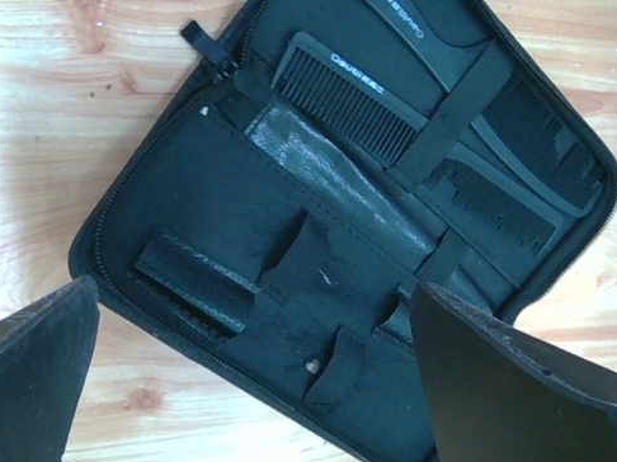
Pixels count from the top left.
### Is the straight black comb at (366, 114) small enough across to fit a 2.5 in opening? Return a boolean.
True

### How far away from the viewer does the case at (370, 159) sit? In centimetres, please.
It's 26.1 cm away.

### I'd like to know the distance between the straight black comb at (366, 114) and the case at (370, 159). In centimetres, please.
The distance is about 2.2 cm.

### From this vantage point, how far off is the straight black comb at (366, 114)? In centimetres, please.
25.3 cm from the camera.

